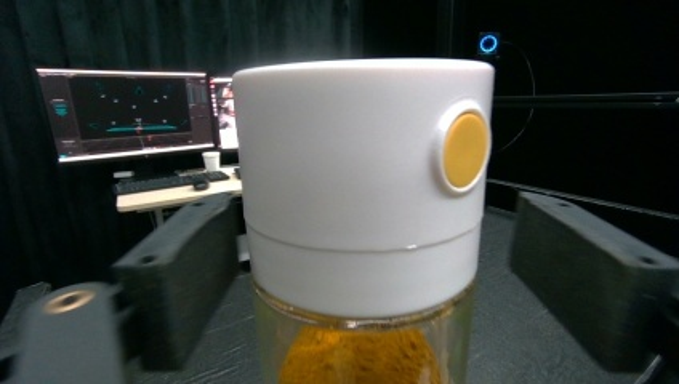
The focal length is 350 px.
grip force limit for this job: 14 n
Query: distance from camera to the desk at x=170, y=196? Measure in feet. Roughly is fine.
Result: about 4 feet
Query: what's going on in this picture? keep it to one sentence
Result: a gripper's two dark jaws are on either side of a clear container with a white lid and orange-yellow powder inside, with a desk and computer screens in the background.
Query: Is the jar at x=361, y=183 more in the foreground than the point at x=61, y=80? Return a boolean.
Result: true
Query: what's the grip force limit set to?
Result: the grip force limit is 14 n.
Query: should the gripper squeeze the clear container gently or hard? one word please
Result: gently
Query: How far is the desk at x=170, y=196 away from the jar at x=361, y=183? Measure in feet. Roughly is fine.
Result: about 4 feet
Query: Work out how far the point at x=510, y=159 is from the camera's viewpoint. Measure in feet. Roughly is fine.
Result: about 4 feet
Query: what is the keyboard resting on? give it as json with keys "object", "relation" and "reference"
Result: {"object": "keyboard", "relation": "on", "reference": "desk"}
